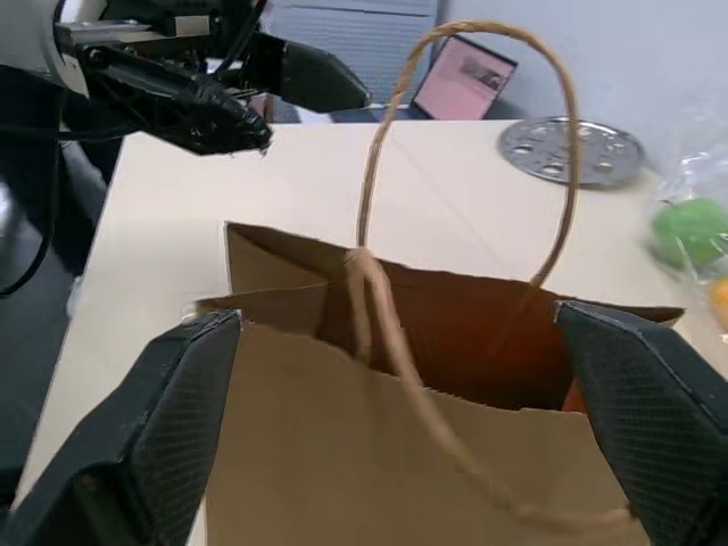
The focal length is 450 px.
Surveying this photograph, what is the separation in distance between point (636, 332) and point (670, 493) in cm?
2.4

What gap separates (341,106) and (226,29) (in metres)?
0.065

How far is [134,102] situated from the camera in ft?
0.505

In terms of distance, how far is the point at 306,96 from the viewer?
0.734 ft

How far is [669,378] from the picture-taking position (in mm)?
67

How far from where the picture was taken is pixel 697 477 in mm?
61

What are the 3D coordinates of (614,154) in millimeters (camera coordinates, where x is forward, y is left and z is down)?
(650, -373, -176)

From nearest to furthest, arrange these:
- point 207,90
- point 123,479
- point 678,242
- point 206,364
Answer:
point 123,479 < point 206,364 < point 207,90 < point 678,242

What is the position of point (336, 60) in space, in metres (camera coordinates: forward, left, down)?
(0.214, 0.011, -0.102)

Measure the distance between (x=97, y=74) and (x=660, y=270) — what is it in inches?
20.68

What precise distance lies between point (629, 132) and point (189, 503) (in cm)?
86.9

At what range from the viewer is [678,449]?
2.52 inches

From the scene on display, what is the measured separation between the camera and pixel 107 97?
0.533ft

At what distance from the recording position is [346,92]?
0.213 meters

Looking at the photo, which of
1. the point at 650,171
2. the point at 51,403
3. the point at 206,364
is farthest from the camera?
the point at 650,171

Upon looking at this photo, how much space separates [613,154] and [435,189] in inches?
11.72

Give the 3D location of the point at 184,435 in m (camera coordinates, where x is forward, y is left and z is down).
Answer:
(0.069, 0.027, 0.025)

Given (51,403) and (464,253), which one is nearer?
(51,403)

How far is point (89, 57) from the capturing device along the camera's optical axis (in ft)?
0.529

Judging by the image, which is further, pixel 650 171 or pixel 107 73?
pixel 650 171

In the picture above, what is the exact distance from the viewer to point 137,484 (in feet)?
0.187

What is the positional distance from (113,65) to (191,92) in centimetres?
4.1

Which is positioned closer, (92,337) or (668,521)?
(668,521)
